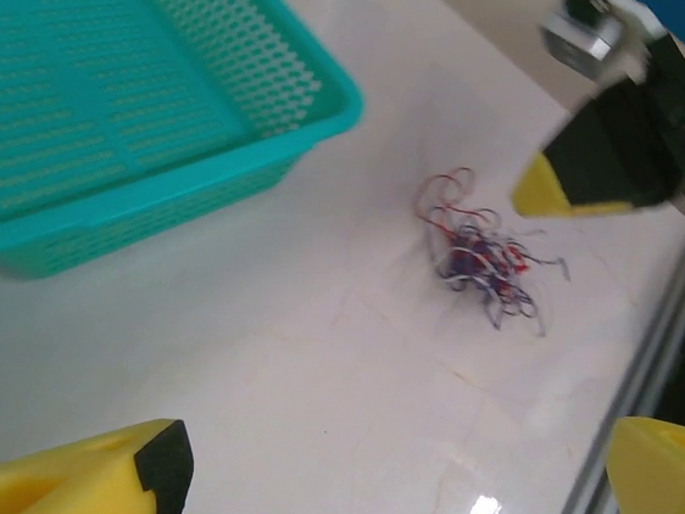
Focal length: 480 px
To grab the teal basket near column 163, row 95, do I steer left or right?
Left.
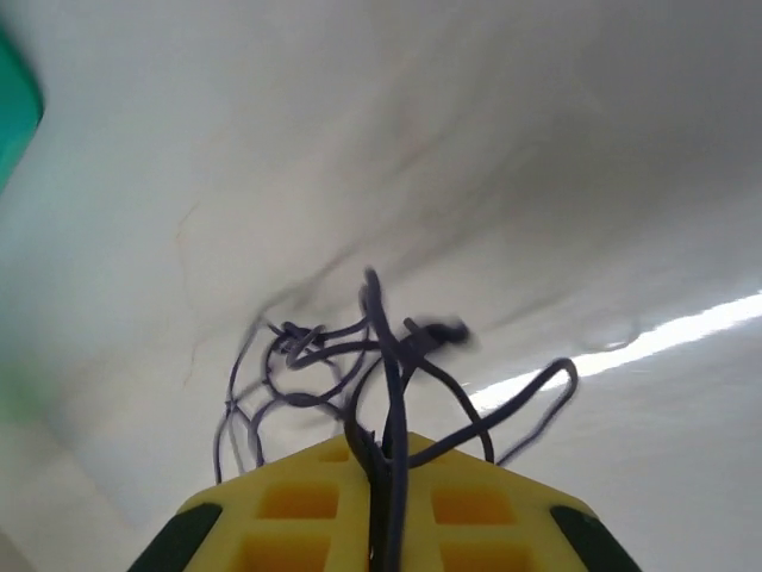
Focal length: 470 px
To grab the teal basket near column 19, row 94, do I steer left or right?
Left.
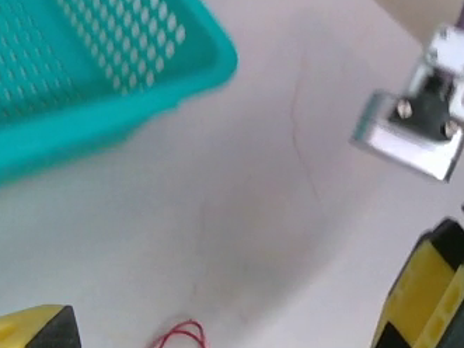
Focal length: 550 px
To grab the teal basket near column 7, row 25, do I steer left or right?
Left.
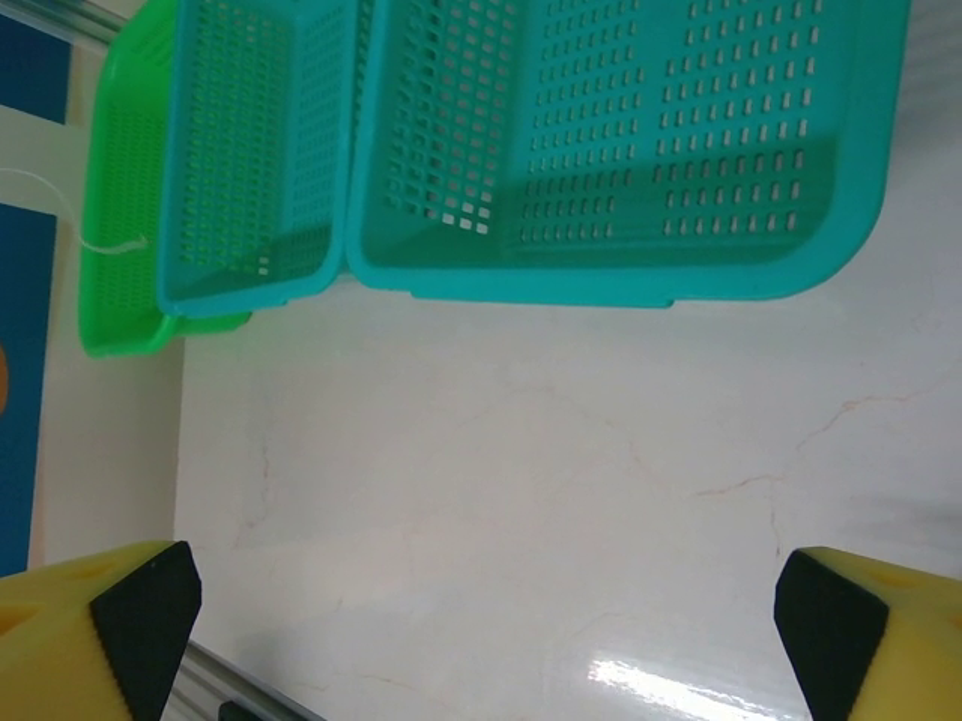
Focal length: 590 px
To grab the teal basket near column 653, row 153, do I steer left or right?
Right.
